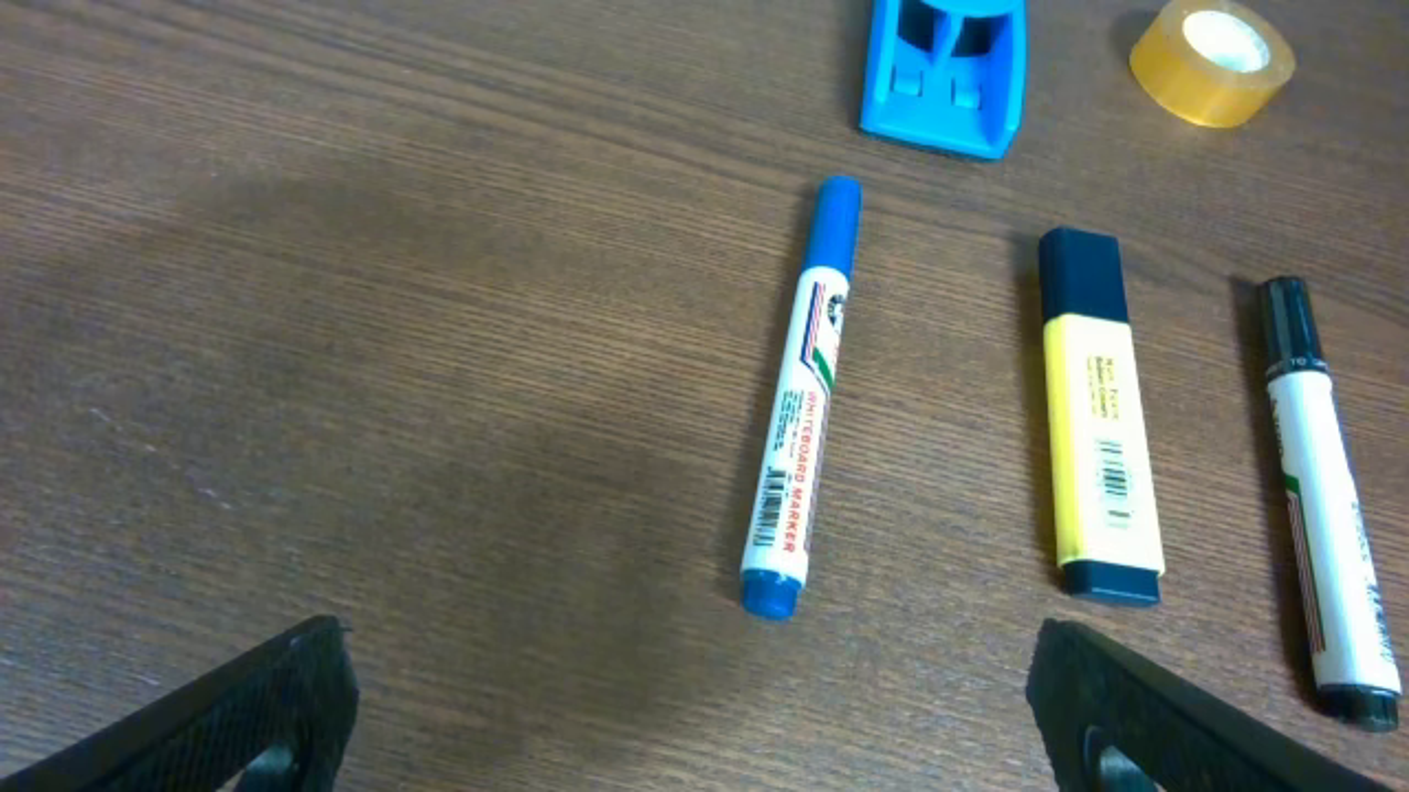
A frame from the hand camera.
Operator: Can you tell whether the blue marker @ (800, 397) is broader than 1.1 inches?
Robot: Nope.
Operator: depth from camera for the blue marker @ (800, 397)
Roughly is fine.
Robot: 19 centimeters.
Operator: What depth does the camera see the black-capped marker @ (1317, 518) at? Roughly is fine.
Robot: 20 centimeters.
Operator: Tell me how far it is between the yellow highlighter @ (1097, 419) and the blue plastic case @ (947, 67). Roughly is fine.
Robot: 15 centimeters.
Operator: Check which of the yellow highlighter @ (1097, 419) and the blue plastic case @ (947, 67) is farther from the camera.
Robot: The blue plastic case.
